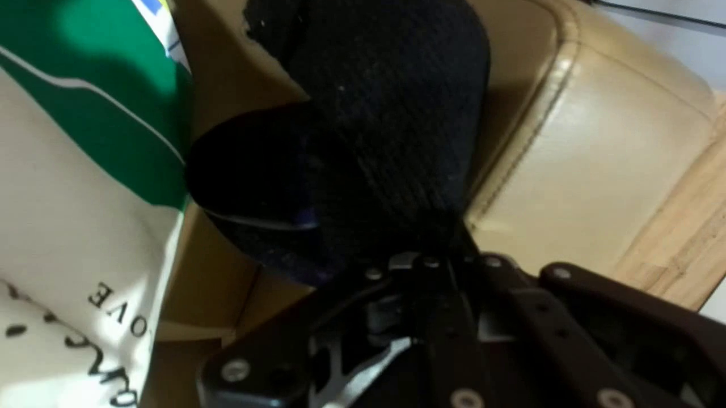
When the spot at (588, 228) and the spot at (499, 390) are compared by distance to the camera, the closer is the spot at (499, 390).
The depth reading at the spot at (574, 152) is 160 millimeters.
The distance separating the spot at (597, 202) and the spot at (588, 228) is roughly 14 millimeters.
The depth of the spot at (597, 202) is 178 millimeters.
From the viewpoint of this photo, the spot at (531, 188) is 165 millimeters away.
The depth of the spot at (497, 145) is 158 millimeters.
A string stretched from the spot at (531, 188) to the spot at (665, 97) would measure 62 millimeters.
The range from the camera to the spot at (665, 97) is 163 millimeters.
